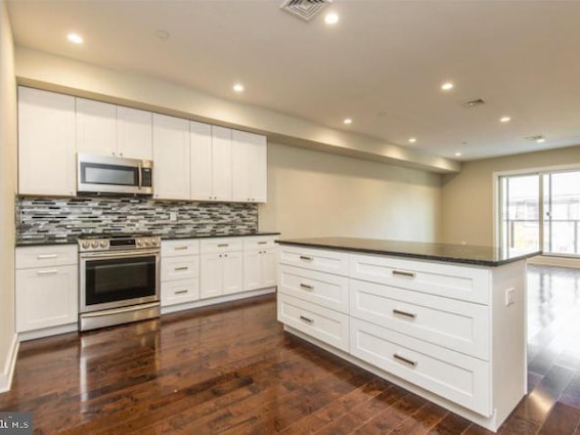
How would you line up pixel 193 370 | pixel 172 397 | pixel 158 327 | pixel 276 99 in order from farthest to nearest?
1. pixel 276 99
2. pixel 158 327
3. pixel 193 370
4. pixel 172 397

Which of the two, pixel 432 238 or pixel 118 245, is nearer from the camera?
pixel 118 245

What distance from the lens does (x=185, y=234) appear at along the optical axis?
4.29 m

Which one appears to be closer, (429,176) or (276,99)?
(276,99)

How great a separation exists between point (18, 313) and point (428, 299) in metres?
3.37

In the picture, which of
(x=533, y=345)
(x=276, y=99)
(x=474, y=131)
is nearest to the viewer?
(x=533, y=345)

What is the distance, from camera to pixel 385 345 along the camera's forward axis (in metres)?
2.15

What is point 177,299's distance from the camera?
3740 mm

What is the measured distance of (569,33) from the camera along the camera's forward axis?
2603mm

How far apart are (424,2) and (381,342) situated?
7.85ft

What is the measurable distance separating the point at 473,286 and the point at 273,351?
5.41 ft

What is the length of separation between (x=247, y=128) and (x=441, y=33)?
8.31 ft

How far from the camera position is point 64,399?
1.97 meters

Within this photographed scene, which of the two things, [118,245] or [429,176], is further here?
[429,176]

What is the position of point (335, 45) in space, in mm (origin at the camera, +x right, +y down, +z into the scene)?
(396, -1513, 2801)

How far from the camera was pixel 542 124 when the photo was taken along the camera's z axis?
5.11 m

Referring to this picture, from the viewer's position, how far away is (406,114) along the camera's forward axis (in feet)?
15.1

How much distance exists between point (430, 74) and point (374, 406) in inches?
125

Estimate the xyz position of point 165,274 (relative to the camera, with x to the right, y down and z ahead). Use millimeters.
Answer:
(-1438, 660, 3668)

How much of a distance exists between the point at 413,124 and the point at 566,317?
3.22 meters

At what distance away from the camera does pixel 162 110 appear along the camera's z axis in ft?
11.9

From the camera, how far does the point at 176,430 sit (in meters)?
1.68

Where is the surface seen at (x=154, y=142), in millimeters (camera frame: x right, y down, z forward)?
(-1575, -871, 3711)
